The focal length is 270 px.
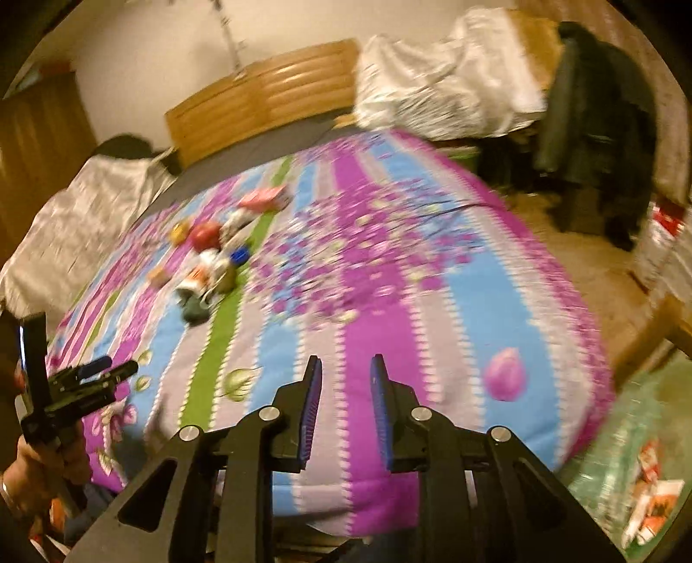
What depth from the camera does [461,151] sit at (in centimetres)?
102.1

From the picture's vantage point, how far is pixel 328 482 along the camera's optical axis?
0.17 meters

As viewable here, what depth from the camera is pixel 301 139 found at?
1080 millimetres

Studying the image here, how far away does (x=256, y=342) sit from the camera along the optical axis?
0.932ft

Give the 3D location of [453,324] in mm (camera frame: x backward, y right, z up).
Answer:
(-234, 101, -28)

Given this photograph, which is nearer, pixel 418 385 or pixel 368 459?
pixel 368 459

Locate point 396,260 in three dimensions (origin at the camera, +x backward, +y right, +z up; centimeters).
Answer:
(-31.8, 6.2, 4.2)

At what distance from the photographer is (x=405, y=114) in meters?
0.95

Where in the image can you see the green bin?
[643, 441]

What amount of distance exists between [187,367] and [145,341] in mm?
147

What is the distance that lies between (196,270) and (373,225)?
0.952ft

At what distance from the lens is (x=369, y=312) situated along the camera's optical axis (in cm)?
27.4

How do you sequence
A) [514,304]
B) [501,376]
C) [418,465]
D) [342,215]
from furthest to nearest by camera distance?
[342,215], [514,304], [501,376], [418,465]

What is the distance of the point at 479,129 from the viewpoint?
0.93 metres

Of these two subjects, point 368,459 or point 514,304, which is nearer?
point 368,459

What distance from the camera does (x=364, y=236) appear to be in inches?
14.58

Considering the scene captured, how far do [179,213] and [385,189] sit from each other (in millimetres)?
771

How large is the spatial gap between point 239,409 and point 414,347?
0.17 metres
